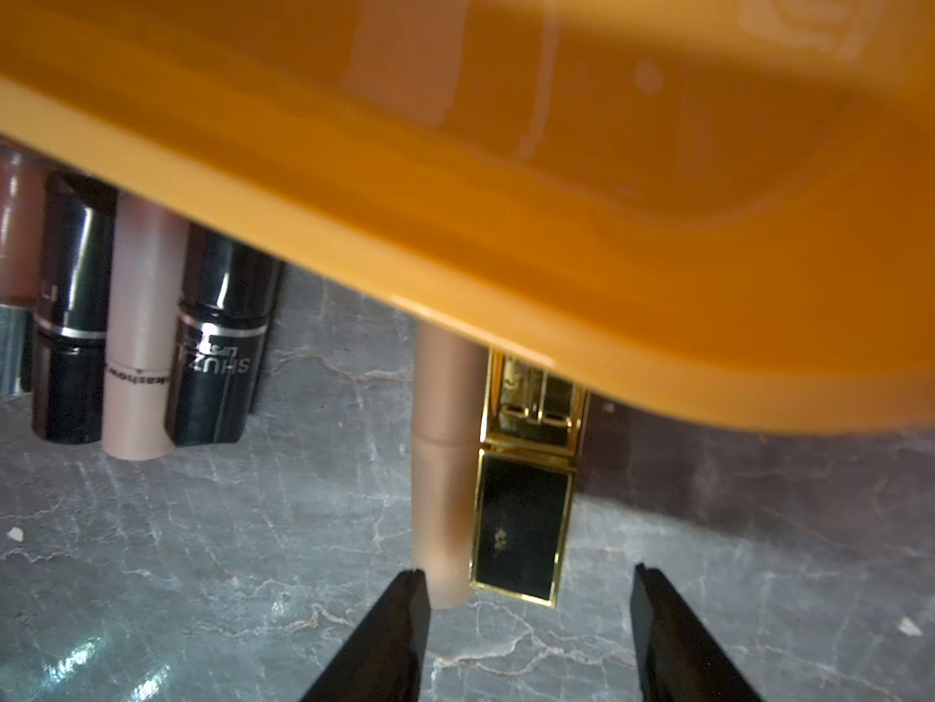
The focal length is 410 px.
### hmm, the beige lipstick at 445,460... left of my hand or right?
left

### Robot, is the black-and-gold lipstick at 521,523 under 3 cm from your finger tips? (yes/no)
yes

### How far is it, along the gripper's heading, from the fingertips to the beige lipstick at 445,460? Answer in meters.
~0.02 m

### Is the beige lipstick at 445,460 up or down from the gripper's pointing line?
up

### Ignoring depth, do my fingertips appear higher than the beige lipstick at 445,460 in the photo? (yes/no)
no

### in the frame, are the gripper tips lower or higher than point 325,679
higher

